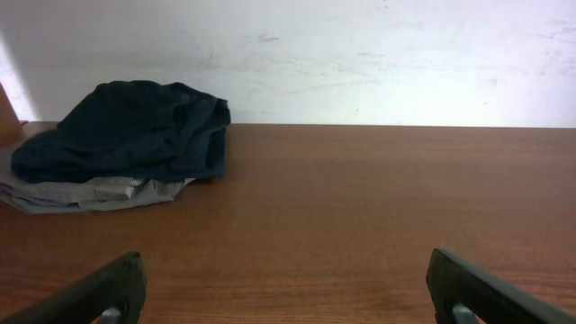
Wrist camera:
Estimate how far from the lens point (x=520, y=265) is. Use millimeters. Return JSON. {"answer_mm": 309}
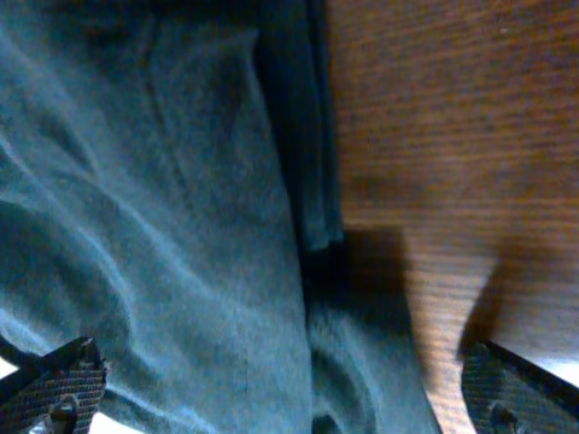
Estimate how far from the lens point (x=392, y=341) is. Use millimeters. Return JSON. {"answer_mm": 101}
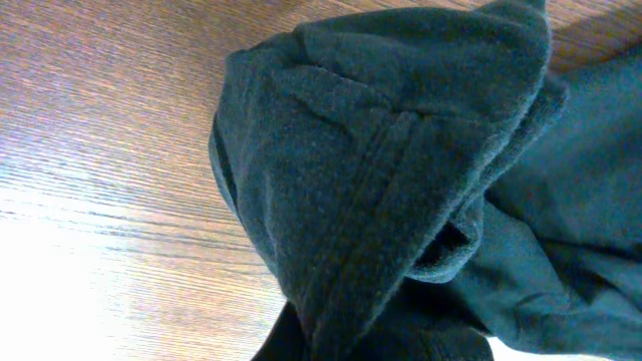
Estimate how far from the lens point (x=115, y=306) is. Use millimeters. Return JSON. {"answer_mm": 207}
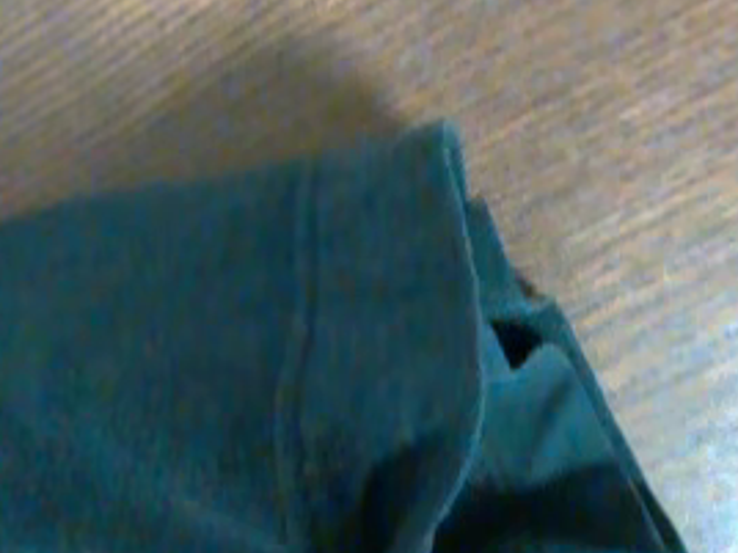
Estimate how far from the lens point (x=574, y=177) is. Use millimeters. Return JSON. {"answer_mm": 169}
